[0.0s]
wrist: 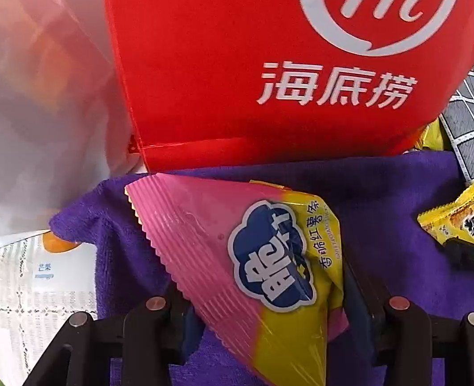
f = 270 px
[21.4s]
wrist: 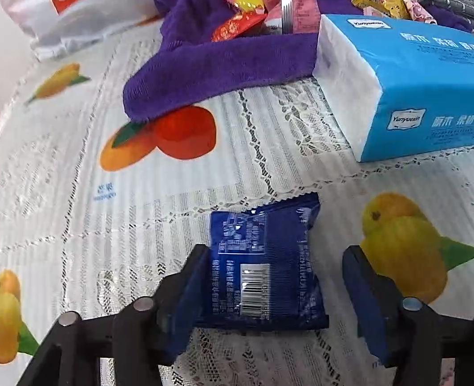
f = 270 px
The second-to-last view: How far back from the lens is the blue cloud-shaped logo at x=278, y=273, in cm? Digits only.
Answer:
8.6
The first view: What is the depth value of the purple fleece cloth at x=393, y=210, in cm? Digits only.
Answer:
18.8
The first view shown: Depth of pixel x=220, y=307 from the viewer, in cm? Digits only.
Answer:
8.4
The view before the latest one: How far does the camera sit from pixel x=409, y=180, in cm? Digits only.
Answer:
18.6
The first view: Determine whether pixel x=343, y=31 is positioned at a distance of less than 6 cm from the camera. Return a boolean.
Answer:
False
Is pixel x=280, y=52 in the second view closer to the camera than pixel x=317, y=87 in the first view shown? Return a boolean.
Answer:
False
